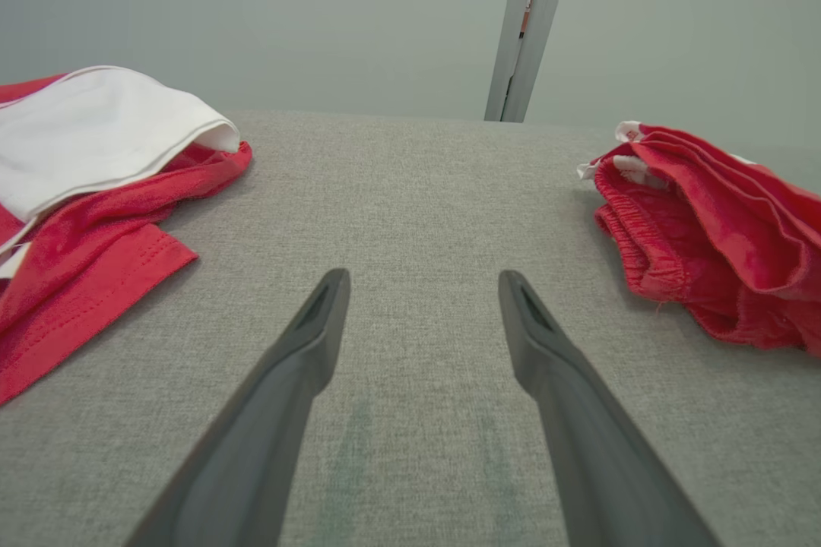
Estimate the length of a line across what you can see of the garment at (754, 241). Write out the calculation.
Real span ≈ 7.4 cm
Opposite edges: (710, 333), (784, 182)
Span in pixels = √((784 − 710)² + (333 − 182)²) = 168 px
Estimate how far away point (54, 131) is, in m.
0.18
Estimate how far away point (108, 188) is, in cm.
18.2
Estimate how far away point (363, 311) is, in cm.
17.7
